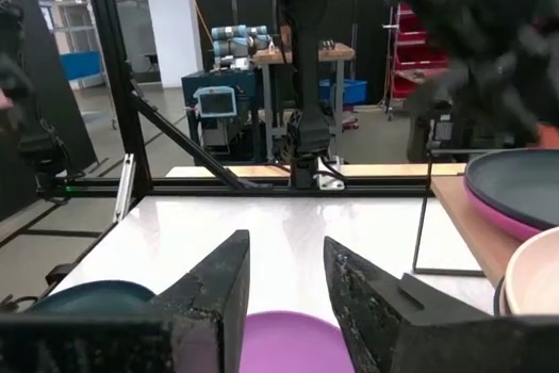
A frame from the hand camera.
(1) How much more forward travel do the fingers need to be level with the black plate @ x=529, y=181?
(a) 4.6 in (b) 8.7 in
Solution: (b) 8.7 in
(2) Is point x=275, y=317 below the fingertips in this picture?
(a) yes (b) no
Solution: (a) yes
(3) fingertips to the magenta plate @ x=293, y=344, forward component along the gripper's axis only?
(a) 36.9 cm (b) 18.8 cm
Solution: (b) 18.8 cm
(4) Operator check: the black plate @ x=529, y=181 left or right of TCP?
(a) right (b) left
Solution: (a) right
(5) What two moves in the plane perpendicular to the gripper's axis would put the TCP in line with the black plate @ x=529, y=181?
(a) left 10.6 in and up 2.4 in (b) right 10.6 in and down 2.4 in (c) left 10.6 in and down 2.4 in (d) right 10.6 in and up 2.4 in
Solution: (b) right 10.6 in and down 2.4 in
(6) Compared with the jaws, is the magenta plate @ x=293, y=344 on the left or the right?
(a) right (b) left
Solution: (a) right
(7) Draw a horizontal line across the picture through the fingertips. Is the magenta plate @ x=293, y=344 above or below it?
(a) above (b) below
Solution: (b) below
